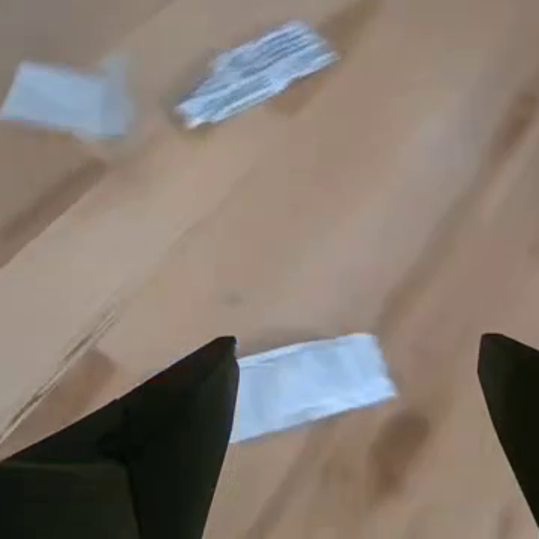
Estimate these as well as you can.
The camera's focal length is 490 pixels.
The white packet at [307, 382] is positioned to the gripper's left.
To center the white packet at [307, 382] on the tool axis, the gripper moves 1.6 cm left and 4.8 cm down.
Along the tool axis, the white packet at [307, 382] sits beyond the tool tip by 5.9 cm.
